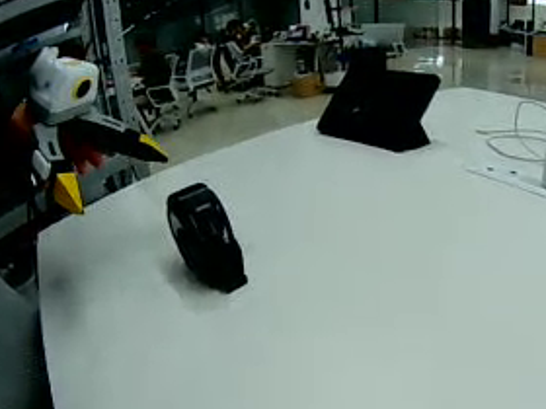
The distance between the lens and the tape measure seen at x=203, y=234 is 14.7 in.
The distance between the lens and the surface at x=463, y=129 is 29.6 in.
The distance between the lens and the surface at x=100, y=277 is 18.5 in.
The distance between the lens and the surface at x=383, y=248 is 15.9 in.
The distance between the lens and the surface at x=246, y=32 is 217.5 in.
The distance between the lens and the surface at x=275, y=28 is 239.4 in.
